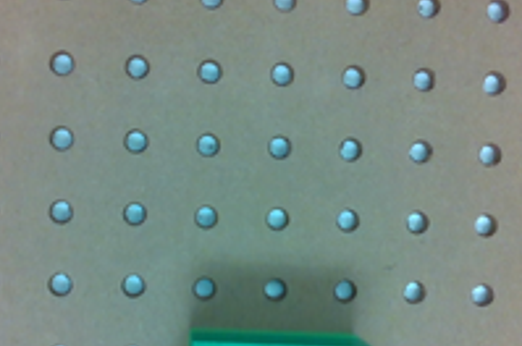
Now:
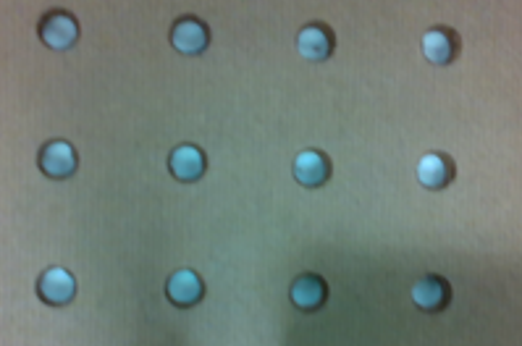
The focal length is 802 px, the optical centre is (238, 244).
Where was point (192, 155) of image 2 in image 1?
[138, 209]
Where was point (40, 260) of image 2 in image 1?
[51, 269]
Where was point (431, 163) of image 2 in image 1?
[276, 214]
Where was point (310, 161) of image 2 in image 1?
[206, 212]
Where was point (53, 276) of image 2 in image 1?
[58, 279]
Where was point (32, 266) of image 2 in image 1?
[46, 272]
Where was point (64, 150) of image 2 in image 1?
[64, 206]
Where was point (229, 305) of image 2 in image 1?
[159, 295]
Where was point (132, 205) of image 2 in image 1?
[103, 238]
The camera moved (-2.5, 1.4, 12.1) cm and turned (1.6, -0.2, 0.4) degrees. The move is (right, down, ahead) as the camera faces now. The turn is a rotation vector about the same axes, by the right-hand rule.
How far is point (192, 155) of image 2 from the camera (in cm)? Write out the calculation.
Same point in image 1: (138, 209)
Lens distortion: small
With the camera's turn undone = (138, 209) rotated by (-1.6, 0.2, -0.4) degrees = (141, 232)
Shift in y = 232 - 155 = 77 px
Pixels from centre = 232 - 244 = -12 px
Depth = (focal length * move down - pixels from centre * move ahead) / shift = (802 * 1.4 - (-12) * 12.1) / 77 = (1122.8 - (-145.2)) / 77 = 1268 / 77 = 16.5 cm
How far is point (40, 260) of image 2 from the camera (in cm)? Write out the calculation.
Same point in image 1: (51, 269)
Lens distortion: small
With the camera's turn undone = (51, 269) rotated by (-1.6, 0.2, -0.4) degrees = (54, 293)
Shift in y = 293 - 260 = 33 px
Pixels from centre = 293 - 244 = 49 px
Depth = (focal length * move down - pixels from centre * move ahead) / shift = (802 * 1.4 - 49 * 12.1) / 33 = (1122.8 - 592.9) / 33 = 529.9 / 33 = 16.1 cm
